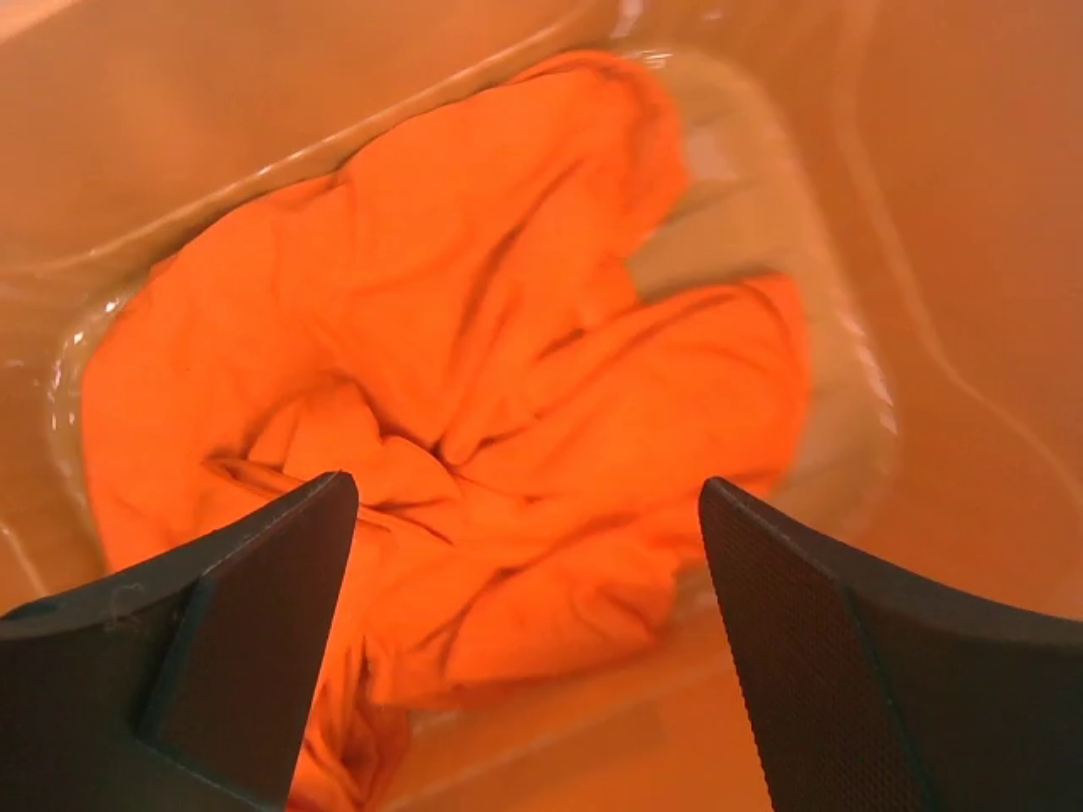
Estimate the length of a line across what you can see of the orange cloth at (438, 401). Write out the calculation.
True span ≈ 23.4 cm
Edge pixels: (313, 179), (587, 666)
Span in pixels = √((587 - 313)² + (666 - 179)²) = 559 px
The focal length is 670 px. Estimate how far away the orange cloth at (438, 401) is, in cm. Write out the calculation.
Depth = focal length × true span / span in pixels = 670 × 23.4 / 559 = 28.0 cm
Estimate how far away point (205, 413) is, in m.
0.272
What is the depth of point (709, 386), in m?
0.272
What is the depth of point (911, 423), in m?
0.275
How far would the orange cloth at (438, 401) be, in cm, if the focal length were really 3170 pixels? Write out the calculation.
Depth = focal length × true span / span in pixels = 3170 × 23.4 / 559 = 132.7 cm
